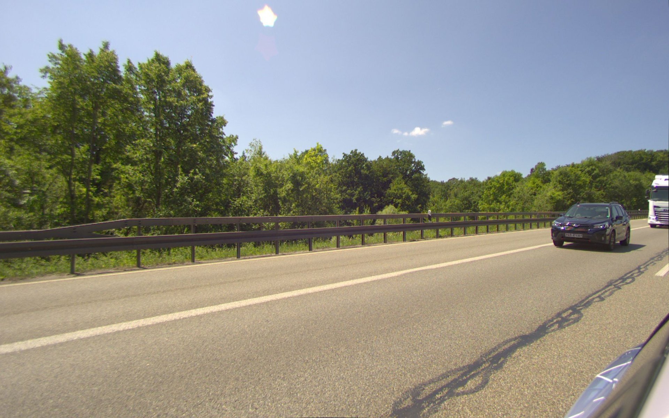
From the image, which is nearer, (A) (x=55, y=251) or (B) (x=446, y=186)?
(A) (x=55, y=251)

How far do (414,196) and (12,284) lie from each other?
250 feet

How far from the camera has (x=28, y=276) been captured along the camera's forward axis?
713cm

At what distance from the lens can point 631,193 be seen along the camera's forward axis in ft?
235

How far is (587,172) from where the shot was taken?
2113 inches

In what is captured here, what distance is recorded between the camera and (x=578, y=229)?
12364 millimetres

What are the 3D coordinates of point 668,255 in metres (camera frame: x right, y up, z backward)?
(10.54, -1.51, -10.78)

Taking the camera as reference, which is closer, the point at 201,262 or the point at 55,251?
the point at 55,251

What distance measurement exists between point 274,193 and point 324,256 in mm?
11380

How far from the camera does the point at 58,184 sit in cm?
1965

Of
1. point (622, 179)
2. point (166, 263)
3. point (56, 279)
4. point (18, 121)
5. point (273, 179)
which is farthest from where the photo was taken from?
point (622, 179)

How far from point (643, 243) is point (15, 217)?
2591cm

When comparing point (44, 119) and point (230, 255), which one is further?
point (44, 119)

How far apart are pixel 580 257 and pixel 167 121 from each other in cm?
1719

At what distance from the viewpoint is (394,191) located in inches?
3057

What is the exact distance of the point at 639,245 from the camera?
44.4 feet

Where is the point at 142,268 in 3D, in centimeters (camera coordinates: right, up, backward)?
(-450, -147, -831)

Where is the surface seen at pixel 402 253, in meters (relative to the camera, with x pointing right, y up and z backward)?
(2.24, -1.45, -10.71)

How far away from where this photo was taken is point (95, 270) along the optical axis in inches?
311

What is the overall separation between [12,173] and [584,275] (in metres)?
23.7

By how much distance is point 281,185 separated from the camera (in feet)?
73.5

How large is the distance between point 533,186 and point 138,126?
53.0m

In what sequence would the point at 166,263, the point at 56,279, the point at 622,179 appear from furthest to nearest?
the point at 622,179 > the point at 166,263 > the point at 56,279
